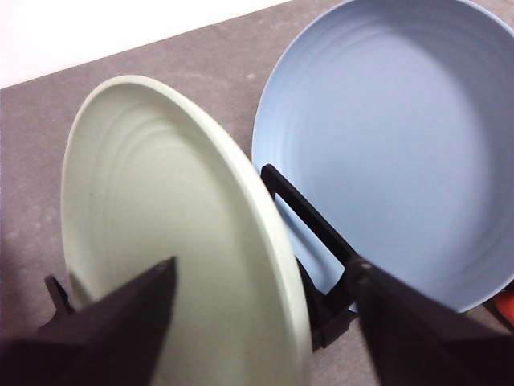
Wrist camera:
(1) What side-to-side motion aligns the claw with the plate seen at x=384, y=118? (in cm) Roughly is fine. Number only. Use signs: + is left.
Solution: -8
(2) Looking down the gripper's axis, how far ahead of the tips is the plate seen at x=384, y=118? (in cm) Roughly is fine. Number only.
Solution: 13
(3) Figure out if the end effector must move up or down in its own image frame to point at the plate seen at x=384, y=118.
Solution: up
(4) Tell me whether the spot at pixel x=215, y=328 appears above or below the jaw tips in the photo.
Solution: below
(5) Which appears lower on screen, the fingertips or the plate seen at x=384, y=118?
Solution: the fingertips
